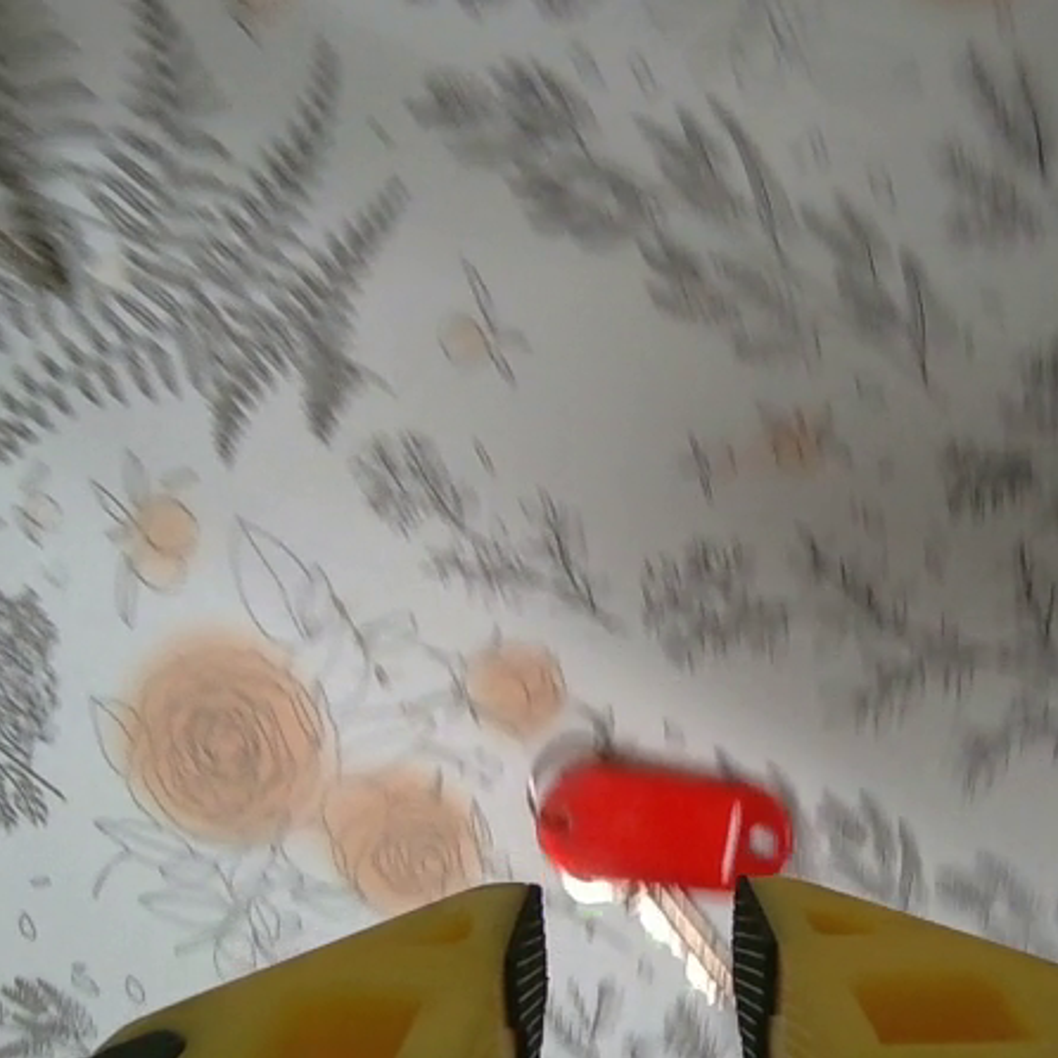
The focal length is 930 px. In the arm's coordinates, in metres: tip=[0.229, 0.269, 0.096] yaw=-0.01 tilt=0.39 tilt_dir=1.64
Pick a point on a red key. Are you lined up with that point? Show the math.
Red key: pixel (646, 824)
Going straight down, the gripper lands at: (646, 735)
Gap right in the image ≈ 0.000 m
Gap up in the image ≈ -0.016 m
Image right, in the arm's axes = (cos(yaw), sin(yaw)) = (cos(-0.01), sin(-0.01)) = (1.000, -0.010)
Image up, in the arm's axes = (-sin(yaw), cos(yaw)) = (0.010, 1.000)
Move = gap right × image right + gap up × image up = 0.000 × (1.000, -0.010) + (-0.016) × (0.010, 1.000) = (0.000, -0.016) m
Goal = tip + move = (0.229, 0.269) + (0.000, -0.016) = (0.229, 0.253) m
Length of the move = √(0.000² + (-0.016)²) = 0.016 m
Lined up (within 0.02 m)? 0.016 < 0.02, so yes
